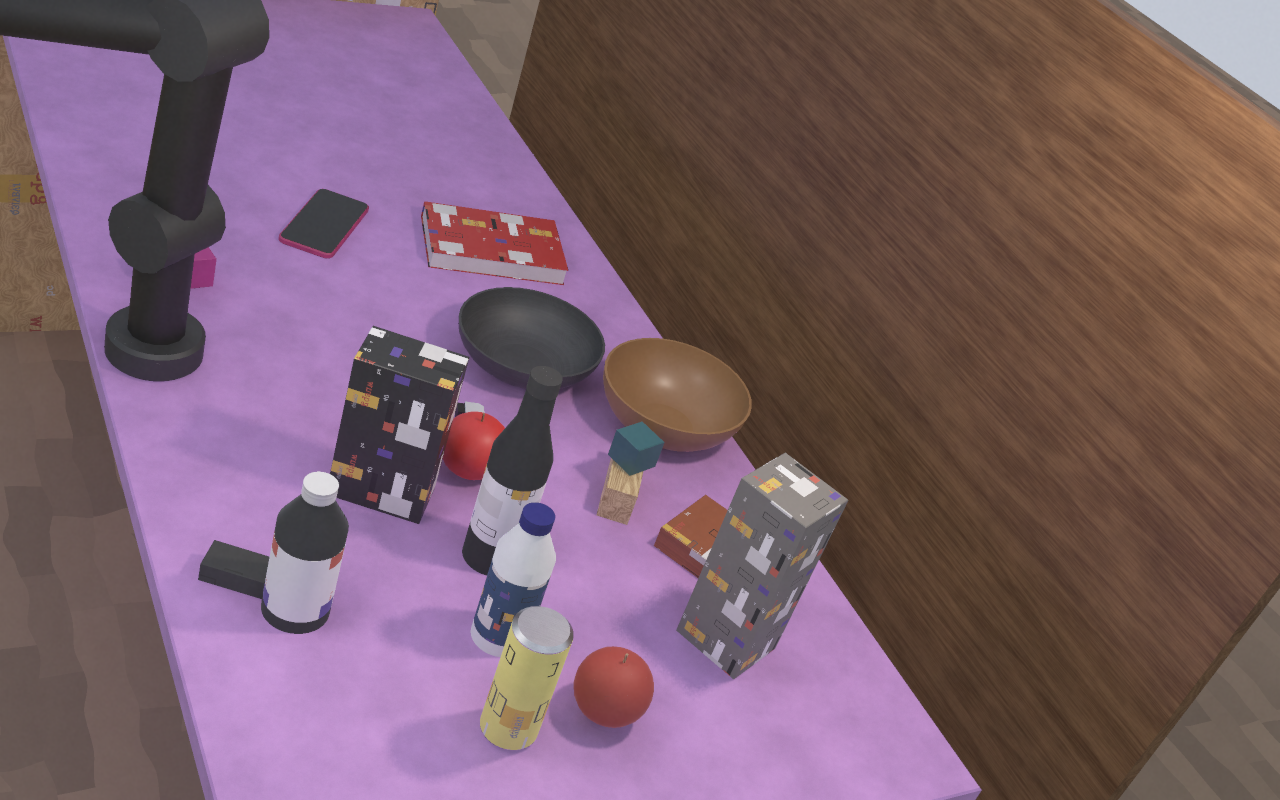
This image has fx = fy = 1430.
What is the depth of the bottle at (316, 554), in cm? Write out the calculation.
True size ≈ 6.0 cm
Endpoints: (272, 545), (341, 559)
Apparent size = √((341 - 272)² + (559 - 545)²) = 70 px
Distance from the camera = focal length · true size / apparent size = 1430 · 6.0 / 70 = 122.6 cm
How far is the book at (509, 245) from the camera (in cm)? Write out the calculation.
True size ≈ 18.5 cm
Endpoints: (424, 234), (563, 252)
Apparent size = √((563 - 424)² + (252 - 234)²) = 140 px
Distance from the camera = focal length · true size / apparent size = 1430 · 18.5 / 140 = 189.0 cm
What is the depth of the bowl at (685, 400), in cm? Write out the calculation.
True size ≈ 17.6 cm
Endpoints: (608, 356), (737, 430)
Apparent size = √((737 - 608)² + (430 - 356)²) = 149 px
Distance from the camera = focal length · true size / apparent size = 1430 · 17.6 / 149 = 168.9 cm
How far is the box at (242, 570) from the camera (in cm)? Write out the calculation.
True size ≈ 5.8 cm
Endpoints: (203, 559), (265, 577)
Apparent size = √((265 - 203)² + (577 - 559)²) = 65 px
Distance from the camera = focal length · true size / apparent size = 1430 · 5.8 / 65 = 127.6 cm
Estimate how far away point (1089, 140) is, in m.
1.486
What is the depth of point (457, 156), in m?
2.075
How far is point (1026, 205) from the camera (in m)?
1.568
